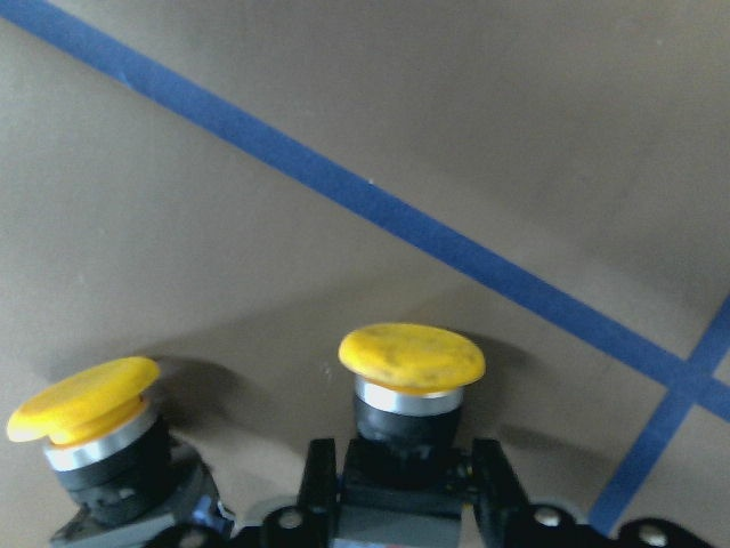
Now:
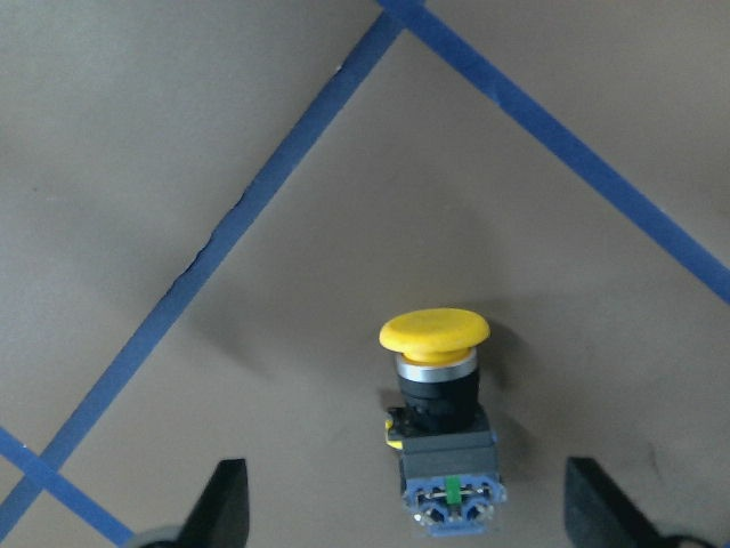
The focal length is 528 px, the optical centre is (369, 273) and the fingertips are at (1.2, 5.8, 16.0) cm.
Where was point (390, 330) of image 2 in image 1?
[19, 416]
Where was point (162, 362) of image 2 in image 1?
out of view
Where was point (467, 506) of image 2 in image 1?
out of view
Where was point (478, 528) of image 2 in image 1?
out of view
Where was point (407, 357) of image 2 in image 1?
[53, 442]
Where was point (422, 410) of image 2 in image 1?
[93, 502]
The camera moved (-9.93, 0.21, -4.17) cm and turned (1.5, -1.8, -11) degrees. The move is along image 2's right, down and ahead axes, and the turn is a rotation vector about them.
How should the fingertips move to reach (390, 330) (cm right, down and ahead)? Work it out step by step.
Match in image 1: (19, 416)
Lens distortion: small
Without the rotation = (19, 416) rotated by (-1.5, 1.8, 11) degrees = (19, 361)
Parallax in x = 19 - 390 = -371 px
Pixels from centre = 19 - 369 = -350 px
Depth = (focal length * move right - pixels from centre * move ahead) / parallax = (528 * (-9.93) - (-350) * (-4.17)) / (-371) = (-5243.04 - 1459.5) / (-371) = -6702.54 / (-371) = 18.1 cm
Right of the camera = (x - centre x) * depth / focal length = (390 - 369) * 18.1 / 528 = 0.7 cm
Down from the camera = (y - centre y) * depth / focal length = (330 - 273) * 18.1 / 528 = 2.0 cm
From the fingertips = (right, down, depth) - fingertips = (0.7, 2.0, 18.1) - (1.2, 5.8, 16.0) = (-0.5, -3.8, 2.1) cm
Between the fingers? no
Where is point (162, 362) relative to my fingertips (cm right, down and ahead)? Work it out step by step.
Match in image 1: out of view, so can't triangulate
Depth by eye ≈ 21.2 cm
Right of the camera = (x - centre x) * depth / focal length = (162 - 369) * 21.2 / 528 = -8.3 cm
Down from the camera = (y - centre y) * depth / focal length = (362 - 273) * 21.2 / 528 = 3.6 cm
From the fingertips = (right, down, depth) - fingertips = (-8.3, 3.6, 21.2) - (1.2, 5.8, 16.0) = (-9.5, -2.2, 5.2) cm
Between the fingers? no
